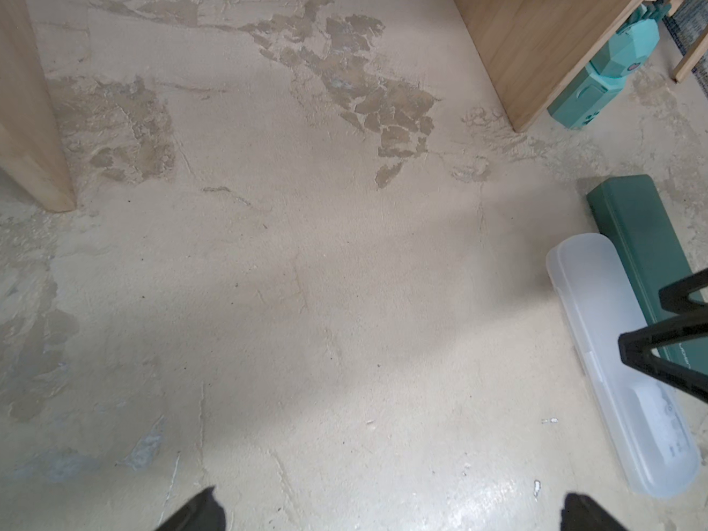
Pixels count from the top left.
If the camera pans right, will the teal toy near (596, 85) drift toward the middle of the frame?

yes

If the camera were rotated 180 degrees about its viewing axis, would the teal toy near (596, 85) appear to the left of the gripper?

yes

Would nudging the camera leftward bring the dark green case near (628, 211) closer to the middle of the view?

no

